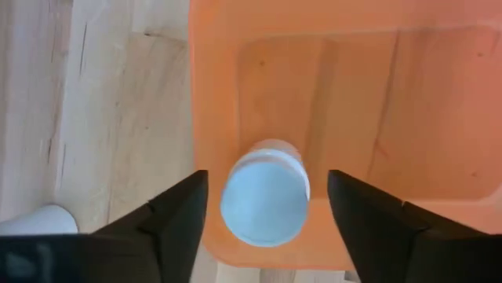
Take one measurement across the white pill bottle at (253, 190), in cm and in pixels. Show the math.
Actual size ≈ 3.4 cm
Edge pixels: (224, 186), (309, 199)
Apparent size = √((309 - 224)² + (199 - 186)²) = 86 px
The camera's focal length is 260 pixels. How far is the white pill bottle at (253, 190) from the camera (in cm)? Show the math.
Depth = focal length · actual size / apparent size = 260 · 3.4 / 86 = 10.3 cm
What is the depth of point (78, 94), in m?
0.18
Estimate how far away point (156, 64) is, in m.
0.18
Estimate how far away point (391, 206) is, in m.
0.07
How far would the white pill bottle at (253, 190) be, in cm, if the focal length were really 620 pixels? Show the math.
Depth = focal length · actual size / apparent size = 620 · 3.4 / 86 = 24.5 cm
